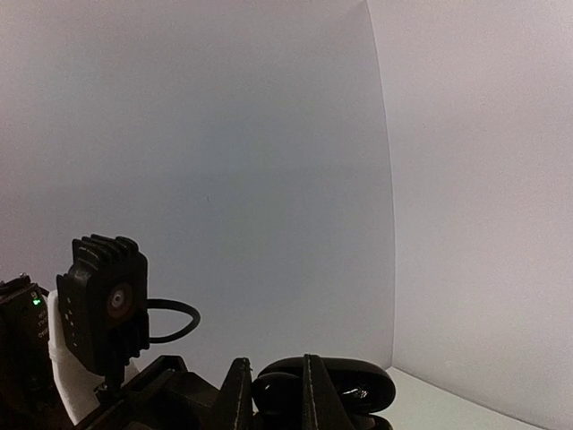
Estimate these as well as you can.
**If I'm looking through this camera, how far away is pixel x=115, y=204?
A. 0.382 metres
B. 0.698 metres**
A

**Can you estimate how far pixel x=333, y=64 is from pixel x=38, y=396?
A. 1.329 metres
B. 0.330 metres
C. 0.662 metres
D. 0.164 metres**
C

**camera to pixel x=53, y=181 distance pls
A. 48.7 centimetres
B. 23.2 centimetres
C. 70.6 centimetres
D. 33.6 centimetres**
D

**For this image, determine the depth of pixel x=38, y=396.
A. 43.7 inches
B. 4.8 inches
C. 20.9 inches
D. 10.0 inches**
B

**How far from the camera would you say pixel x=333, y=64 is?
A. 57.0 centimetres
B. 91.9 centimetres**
A

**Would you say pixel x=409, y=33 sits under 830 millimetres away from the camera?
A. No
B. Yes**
B

